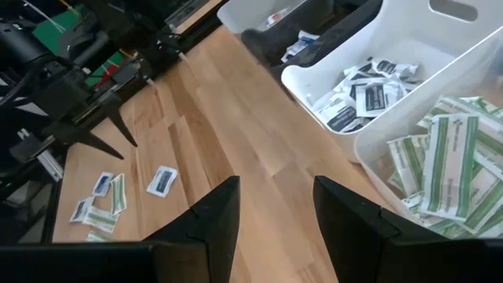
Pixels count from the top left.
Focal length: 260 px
Query: Which direction, left or right, do you sweep the green-and-white packet located at 448,172 to get it closer to the gripper, as the camera sees it?
Result: left
Query: In the camera image, with column numbers increasing leftward, does the green-and-white packet located at 448,172 have a smaller or larger column number than the gripper?
Result: smaller
